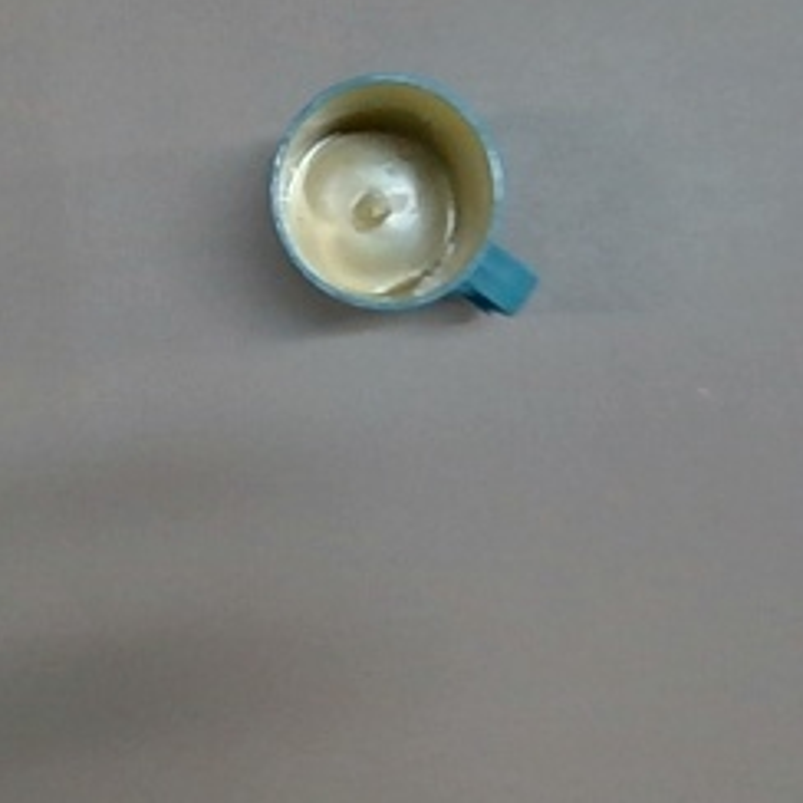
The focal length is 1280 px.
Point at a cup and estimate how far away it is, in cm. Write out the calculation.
Pixel: (383, 176)
Edge pixels: (271, 195), (498, 195)
Span in pixels = 498 − 271 = 227 px
Physical span ≈ 9.2 cm
Distance = focal length × physical span / span in pixels = 1280 × 9.2 / 227 = 51.9 cm
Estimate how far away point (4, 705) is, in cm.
56.3
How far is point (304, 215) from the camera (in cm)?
53.3
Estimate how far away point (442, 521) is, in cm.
55.9
